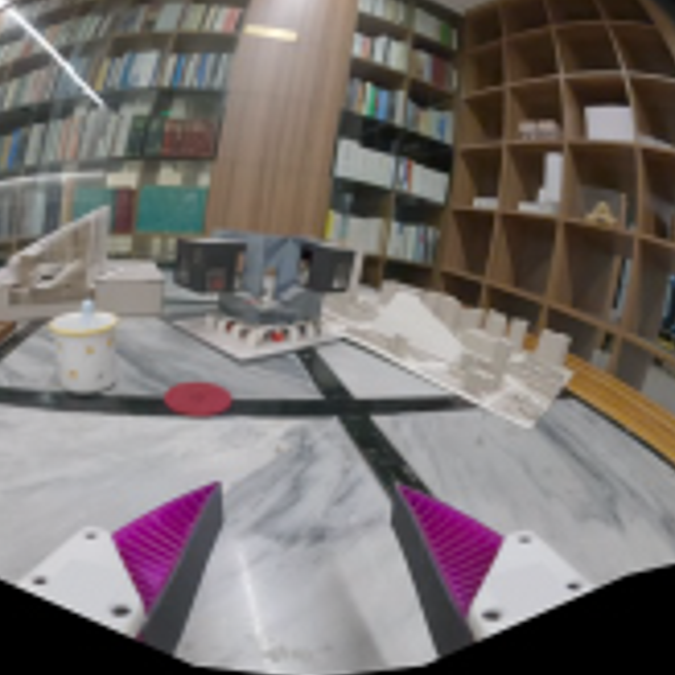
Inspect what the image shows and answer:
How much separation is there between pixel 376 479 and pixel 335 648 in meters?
0.200

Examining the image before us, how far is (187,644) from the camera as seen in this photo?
141 millimetres

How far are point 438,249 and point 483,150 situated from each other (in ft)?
2.890

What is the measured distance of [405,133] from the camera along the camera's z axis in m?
2.414

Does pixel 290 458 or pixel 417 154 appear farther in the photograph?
pixel 417 154

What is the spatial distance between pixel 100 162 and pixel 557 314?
3053mm

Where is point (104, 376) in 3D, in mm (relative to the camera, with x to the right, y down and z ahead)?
(-306, 49, 403)

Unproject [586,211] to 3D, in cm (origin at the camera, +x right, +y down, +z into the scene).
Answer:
(141.8, -71.7, 155.8)

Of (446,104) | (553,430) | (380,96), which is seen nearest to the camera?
(553,430)

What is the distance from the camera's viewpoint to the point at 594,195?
1.492 m

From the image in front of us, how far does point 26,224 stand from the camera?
5.111 feet

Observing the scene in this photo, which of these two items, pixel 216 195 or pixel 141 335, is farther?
pixel 216 195

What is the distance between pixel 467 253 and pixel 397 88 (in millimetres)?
1463

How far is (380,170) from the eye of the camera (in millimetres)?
2298

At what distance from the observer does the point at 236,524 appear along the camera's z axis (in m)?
0.259

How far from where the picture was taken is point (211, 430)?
384 mm

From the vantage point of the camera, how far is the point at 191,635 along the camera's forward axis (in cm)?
14.9

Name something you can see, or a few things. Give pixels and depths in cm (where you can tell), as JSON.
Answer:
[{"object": "white marble table", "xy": [302, 471], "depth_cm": 34.5}, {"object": "wooden cubby shelf", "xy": [590, 162]}, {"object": "wooden model", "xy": [34, 286], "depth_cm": 58.2}]
